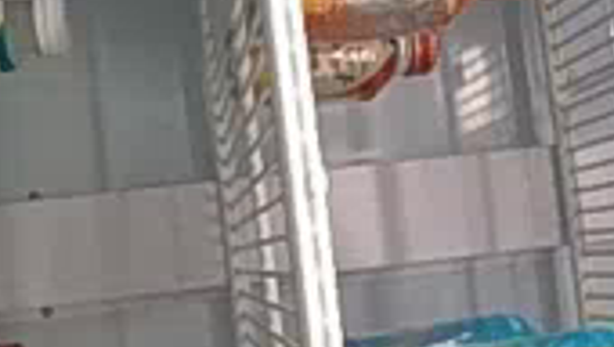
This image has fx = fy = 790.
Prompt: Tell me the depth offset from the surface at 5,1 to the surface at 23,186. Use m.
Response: Just about 0.163 metres.

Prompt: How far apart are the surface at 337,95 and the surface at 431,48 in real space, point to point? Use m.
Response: The distance is about 0.069 metres.

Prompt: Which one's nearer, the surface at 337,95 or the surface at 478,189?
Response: Should be the surface at 337,95.

